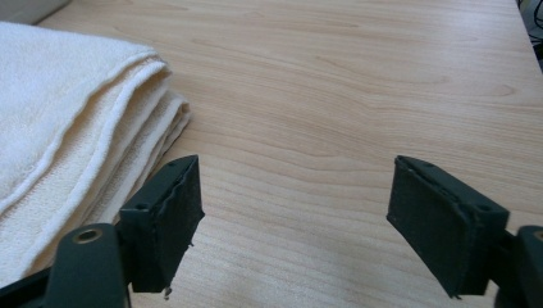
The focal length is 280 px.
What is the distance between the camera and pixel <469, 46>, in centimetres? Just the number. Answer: 22.3
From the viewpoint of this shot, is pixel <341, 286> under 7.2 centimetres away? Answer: nope
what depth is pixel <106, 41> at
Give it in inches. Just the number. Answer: 6.2
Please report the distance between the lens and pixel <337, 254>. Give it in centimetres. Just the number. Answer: 13.0
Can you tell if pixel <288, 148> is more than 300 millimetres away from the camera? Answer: nope
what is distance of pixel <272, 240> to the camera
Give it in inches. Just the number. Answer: 5.3
